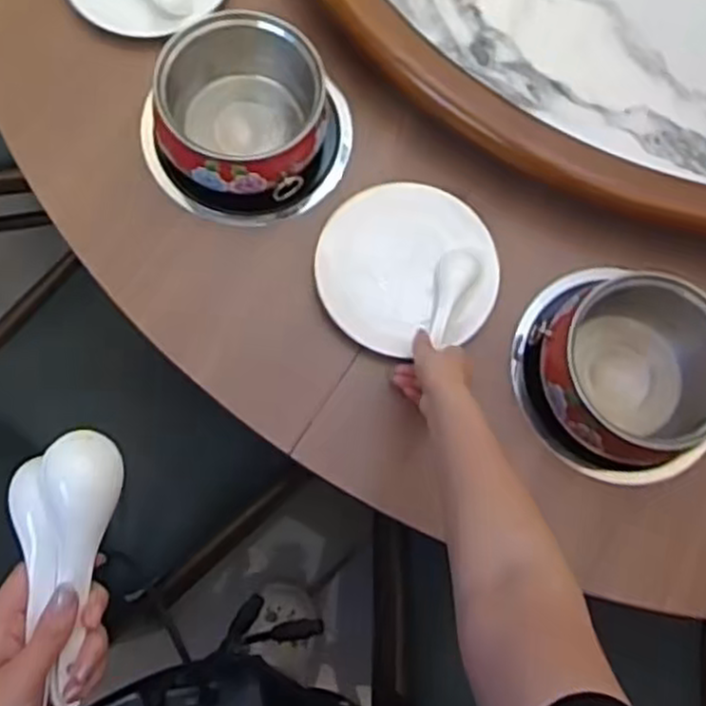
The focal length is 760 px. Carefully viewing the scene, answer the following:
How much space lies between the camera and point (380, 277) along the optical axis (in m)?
0.769

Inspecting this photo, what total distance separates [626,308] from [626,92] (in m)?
0.223

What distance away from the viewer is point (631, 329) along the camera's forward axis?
78.1 cm

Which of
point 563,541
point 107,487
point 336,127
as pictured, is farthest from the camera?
point 336,127

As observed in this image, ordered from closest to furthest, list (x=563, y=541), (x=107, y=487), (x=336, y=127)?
1. (x=107, y=487)
2. (x=563, y=541)
3. (x=336, y=127)

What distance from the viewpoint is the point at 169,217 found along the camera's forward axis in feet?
2.573

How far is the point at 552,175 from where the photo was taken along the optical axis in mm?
785

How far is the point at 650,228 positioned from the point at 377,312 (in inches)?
12.18

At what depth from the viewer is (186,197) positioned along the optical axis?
2.594 ft

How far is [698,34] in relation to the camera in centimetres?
81.2

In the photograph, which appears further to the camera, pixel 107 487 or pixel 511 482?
pixel 511 482

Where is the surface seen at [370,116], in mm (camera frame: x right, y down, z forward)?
(18, -254, 813)

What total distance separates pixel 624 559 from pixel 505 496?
287 mm

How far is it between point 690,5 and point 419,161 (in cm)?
34.2

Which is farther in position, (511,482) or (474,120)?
(474,120)

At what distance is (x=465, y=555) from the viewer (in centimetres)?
49.2

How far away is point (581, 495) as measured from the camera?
74.0 centimetres

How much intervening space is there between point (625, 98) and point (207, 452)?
667mm

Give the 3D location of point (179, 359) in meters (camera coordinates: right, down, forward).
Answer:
(-0.173, 0.007, 0.755)

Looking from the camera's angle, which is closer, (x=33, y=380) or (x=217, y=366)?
(x=217, y=366)

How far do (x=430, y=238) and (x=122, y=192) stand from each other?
0.324 meters

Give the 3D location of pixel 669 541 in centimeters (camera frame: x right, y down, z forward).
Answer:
(30.1, 17.9, 73.7)

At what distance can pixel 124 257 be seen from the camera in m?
0.778
